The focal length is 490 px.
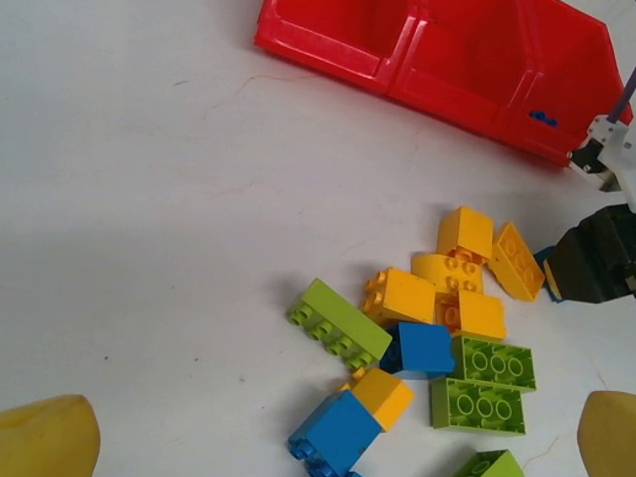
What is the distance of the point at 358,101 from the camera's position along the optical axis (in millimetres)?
439

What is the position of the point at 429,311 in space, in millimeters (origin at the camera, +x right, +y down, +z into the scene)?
(77, 50, 331)

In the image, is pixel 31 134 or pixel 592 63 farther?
pixel 592 63

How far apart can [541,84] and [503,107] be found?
0.129ft

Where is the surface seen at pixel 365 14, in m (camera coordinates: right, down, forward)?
(0.050, -0.232, 0.497)

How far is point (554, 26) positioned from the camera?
0.513 meters

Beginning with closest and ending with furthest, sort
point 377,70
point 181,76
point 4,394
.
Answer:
1. point 4,394
2. point 181,76
3. point 377,70

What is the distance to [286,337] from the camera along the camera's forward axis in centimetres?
31.8

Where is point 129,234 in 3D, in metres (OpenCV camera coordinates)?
(-0.120, -0.003, 0.311)

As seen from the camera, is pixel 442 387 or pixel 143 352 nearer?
pixel 143 352

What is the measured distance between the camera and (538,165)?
0.499 meters

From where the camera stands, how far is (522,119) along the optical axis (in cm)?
44.3

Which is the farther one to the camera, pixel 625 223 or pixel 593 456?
pixel 625 223

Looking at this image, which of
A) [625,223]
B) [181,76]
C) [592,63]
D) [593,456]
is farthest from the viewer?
[592,63]

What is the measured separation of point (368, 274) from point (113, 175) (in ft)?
0.627

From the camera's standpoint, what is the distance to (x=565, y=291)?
1.285ft

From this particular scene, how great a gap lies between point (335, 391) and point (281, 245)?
0.351 feet

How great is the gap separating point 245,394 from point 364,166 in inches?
8.27

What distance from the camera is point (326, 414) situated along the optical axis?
27.6 centimetres

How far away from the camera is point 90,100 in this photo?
34.1cm

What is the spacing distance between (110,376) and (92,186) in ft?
0.404

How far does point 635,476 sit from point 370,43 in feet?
1.485

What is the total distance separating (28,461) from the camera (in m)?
0.076
